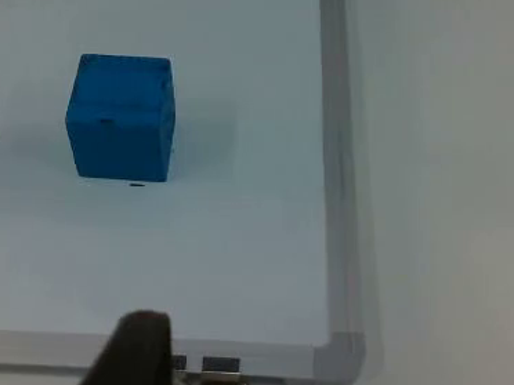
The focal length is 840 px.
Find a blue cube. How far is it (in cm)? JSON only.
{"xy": [120, 109], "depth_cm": 42.9}
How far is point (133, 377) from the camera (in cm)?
9.6
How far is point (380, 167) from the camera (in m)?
0.469
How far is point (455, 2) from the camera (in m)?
0.552
